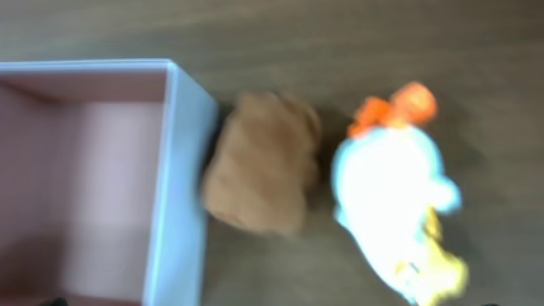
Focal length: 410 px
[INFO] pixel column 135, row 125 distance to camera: 401 mm
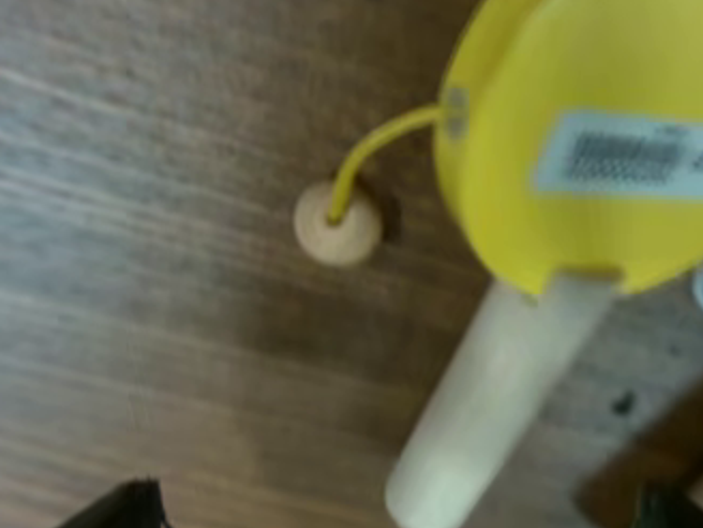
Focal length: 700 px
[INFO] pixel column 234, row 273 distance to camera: 105 mm
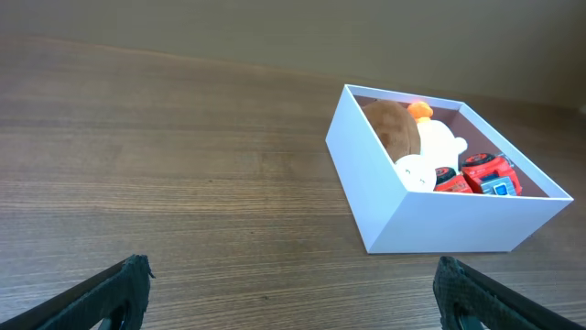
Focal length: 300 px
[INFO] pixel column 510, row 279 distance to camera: 317 mm
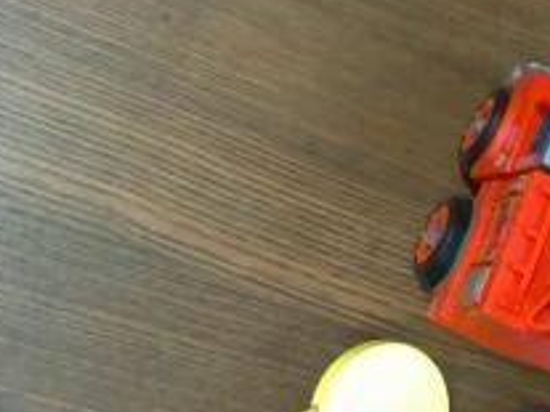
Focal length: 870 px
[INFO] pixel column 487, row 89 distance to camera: 316 mm
